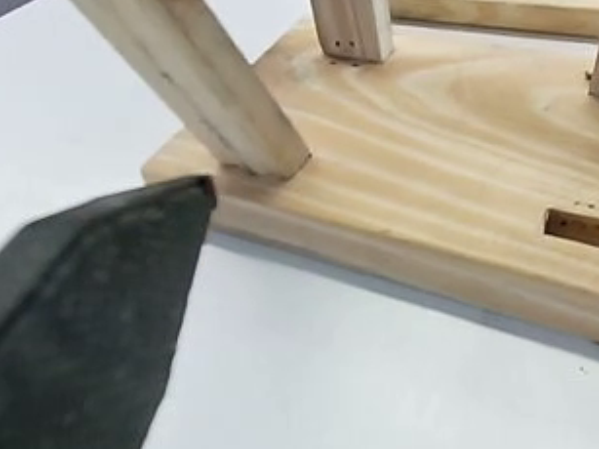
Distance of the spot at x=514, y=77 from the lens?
Approx. 9.8 inches.
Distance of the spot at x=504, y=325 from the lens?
Approx. 8.0 inches.
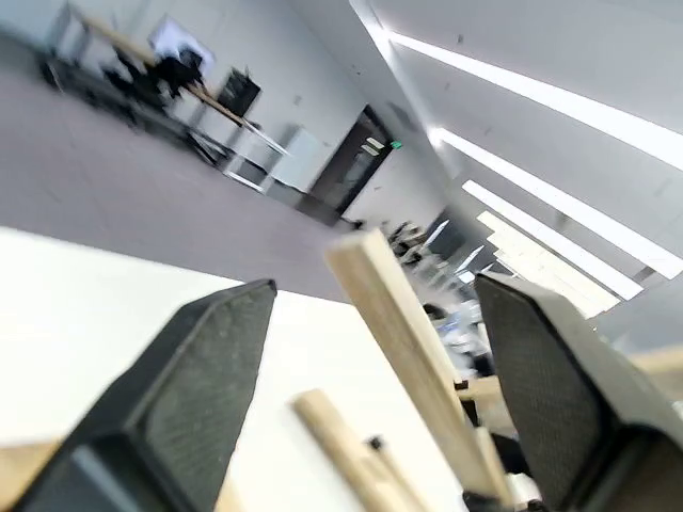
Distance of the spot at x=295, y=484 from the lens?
Approx. 12.0 inches.
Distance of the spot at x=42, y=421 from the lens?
Approx. 8.7 inches.
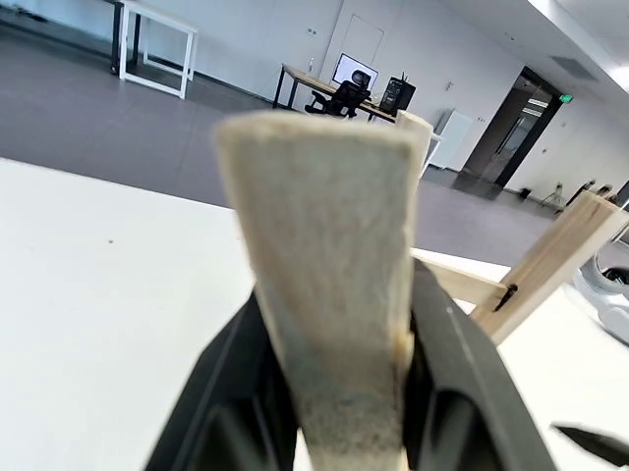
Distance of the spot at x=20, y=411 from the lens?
Approx. 7.3 inches.
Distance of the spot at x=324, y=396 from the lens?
Approx. 2.4 inches.
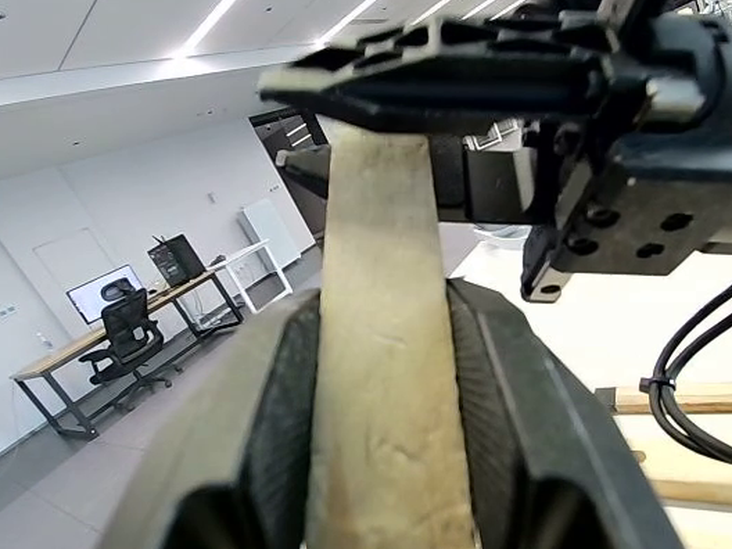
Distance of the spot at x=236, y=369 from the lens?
Approx. 2.5 inches.
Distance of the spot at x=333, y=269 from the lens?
Approx. 3.5 inches.
